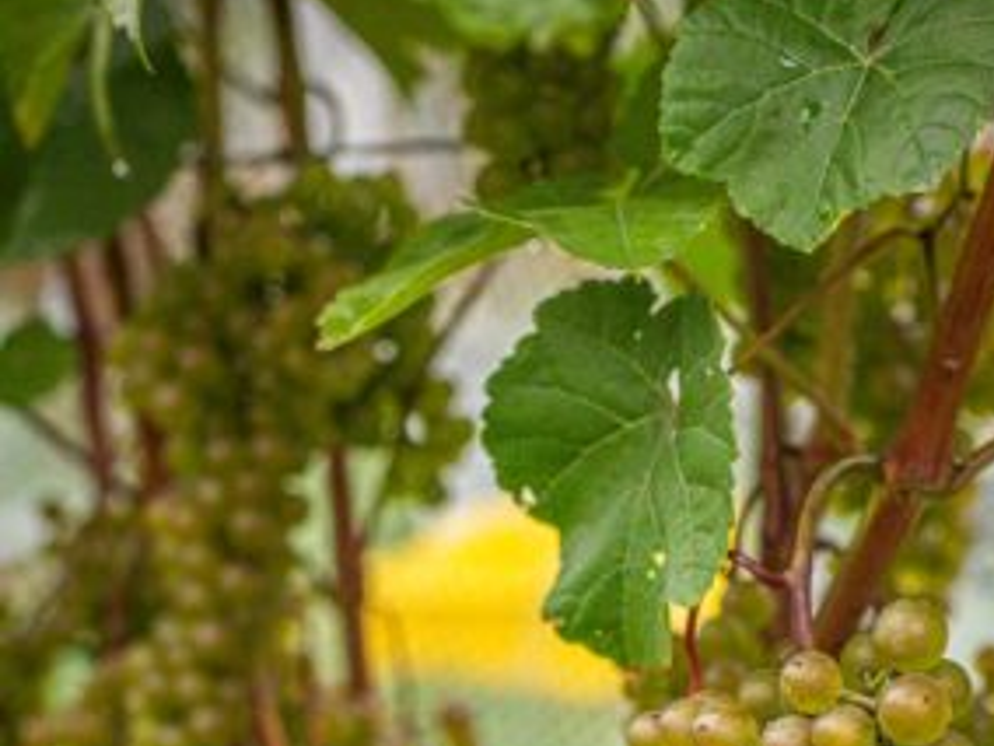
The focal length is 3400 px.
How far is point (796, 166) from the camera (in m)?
0.699
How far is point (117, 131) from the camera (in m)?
1.024
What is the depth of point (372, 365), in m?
0.954
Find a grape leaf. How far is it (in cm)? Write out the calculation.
Location: (519, 218)
Edge pixels: (327, 306), (708, 190)
Apparent span = √((708 - 327)² + (306 - 190)²) = 398 px
True span ≈ 8.5 cm
Depth = focal length × true span / apparent span = 3400 × 8.5 / 398 = 72.6 cm
